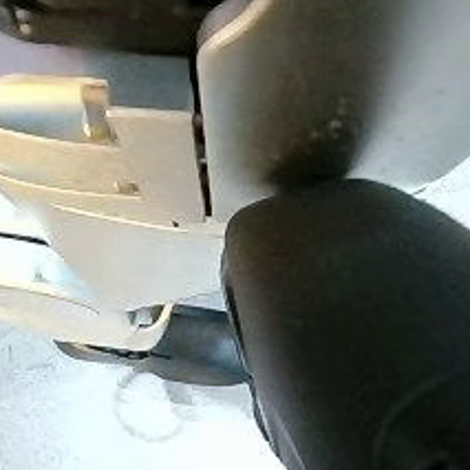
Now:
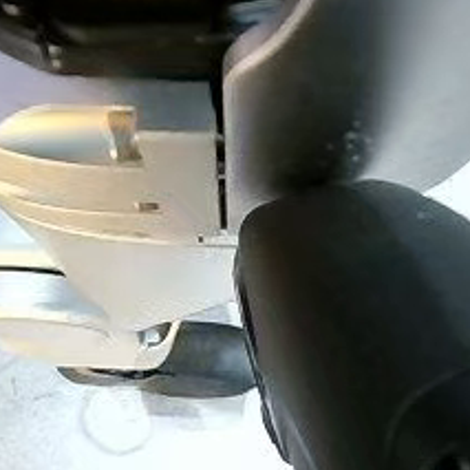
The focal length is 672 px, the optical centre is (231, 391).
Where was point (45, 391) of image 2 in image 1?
[39, 362]
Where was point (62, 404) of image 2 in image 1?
[56, 377]
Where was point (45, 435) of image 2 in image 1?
[36, 407]
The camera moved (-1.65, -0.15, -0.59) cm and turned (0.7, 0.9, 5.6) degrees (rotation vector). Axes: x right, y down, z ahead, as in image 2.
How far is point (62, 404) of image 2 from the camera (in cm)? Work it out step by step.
Same point in image 1: (56, 377)
Lens distortion: small
Without the rotation = (56, 377) rotated by (-0.7, -0.9, -5.6) degrees = (45, 403)
Parallax in x = 45 − 62 = -17 px
Pixels from centre = 45 − 231 = -186 px
Depth = (focal length × move right − pixels from centre × move ahead) / parallax = (672 × (-1.65) − (-186) × (-0.59)) / (-17) = (-1108.8 − 109.74) / (-17) = -1218.54 / (-17) = 71.7 cm
